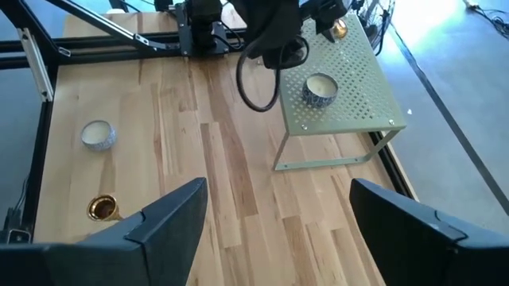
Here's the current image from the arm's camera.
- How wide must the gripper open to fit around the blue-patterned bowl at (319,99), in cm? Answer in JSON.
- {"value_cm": 6}
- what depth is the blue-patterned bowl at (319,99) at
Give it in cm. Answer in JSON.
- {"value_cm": 46}
